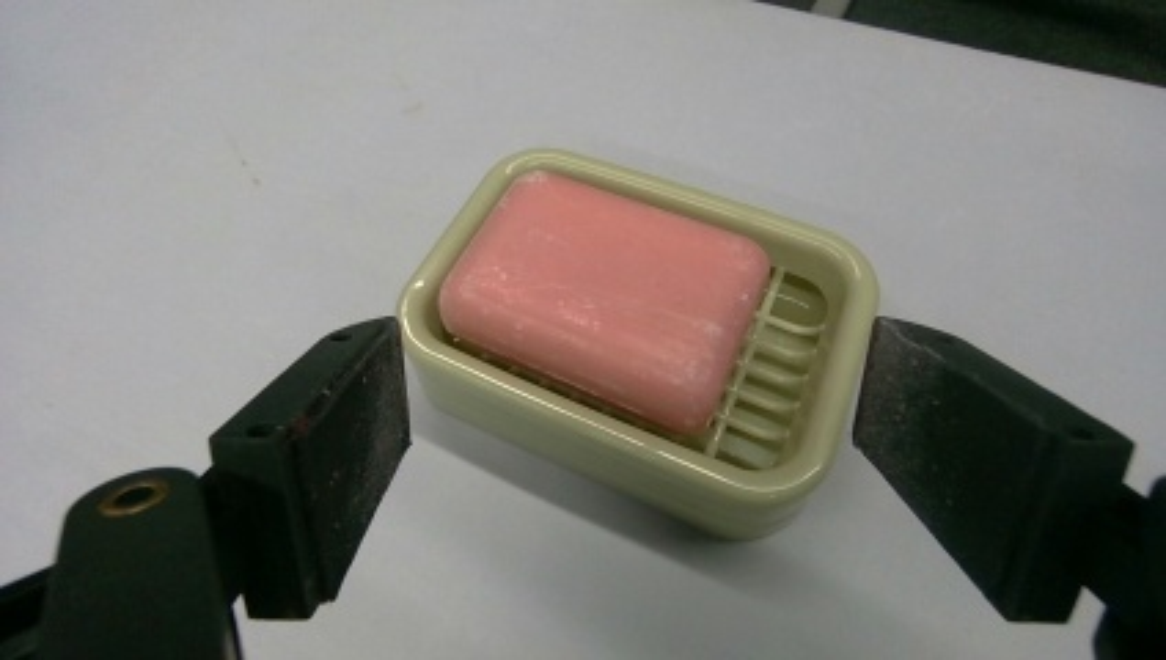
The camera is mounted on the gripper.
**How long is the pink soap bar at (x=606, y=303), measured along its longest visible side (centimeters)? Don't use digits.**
seven centimetres

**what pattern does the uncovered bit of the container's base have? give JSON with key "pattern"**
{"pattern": "slatted"}

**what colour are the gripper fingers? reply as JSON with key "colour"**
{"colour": "black"}

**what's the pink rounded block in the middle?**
a bar of soap

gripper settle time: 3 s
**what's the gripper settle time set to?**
3 s

